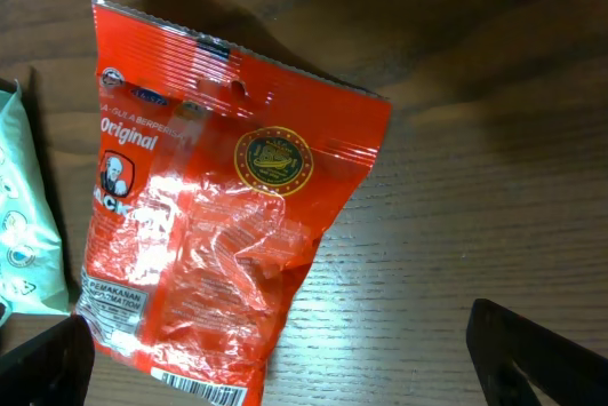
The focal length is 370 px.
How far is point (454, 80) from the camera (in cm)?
13.4
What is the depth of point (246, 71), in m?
0.14
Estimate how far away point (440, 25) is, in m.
0.13
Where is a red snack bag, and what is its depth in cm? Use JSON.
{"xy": [242, 141], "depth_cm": 13.6}
